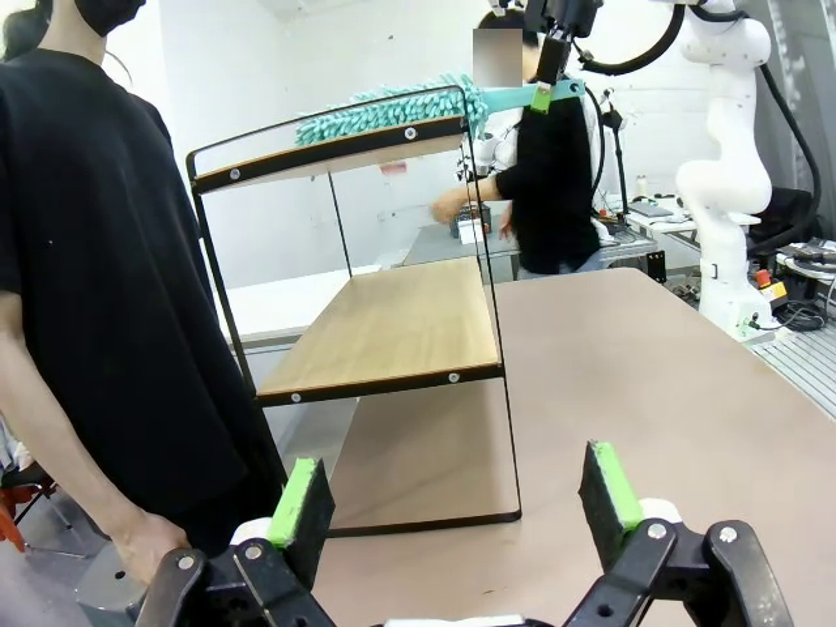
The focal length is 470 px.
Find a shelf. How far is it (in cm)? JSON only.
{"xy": [391, 328], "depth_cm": 46.5}
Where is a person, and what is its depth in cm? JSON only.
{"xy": [92, 263], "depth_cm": 43.0}
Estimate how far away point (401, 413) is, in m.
0.624
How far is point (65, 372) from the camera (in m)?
0.414
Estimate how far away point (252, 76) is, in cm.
244.7
